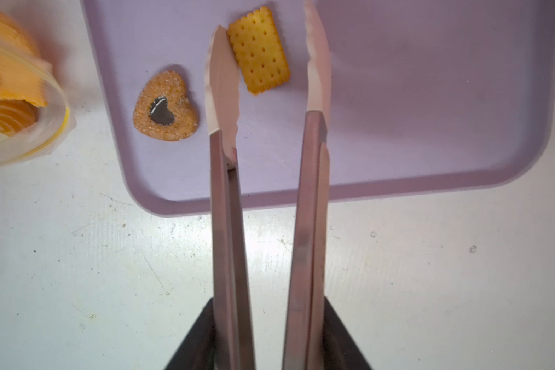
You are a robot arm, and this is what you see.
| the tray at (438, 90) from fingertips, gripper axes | right by 11.9 cm, up by 6.2 cm, forward by 11.7 cm |
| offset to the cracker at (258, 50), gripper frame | left by 1.1 cm, up by 8.6 cm, forward by 12.9 cm |
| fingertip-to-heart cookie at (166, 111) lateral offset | left by 8.5 cm |
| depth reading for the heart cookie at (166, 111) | 18.9 cm |
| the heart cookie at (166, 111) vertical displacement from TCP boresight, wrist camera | up by 4.5 cm |
